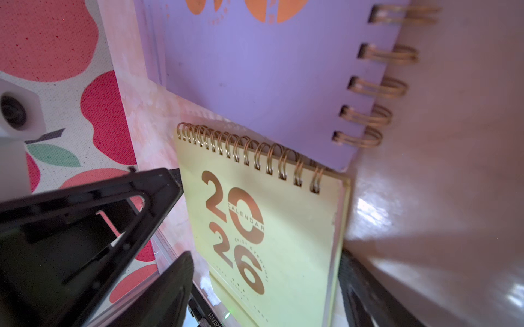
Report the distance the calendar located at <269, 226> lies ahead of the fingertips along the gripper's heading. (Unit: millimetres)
approx. 17 mm
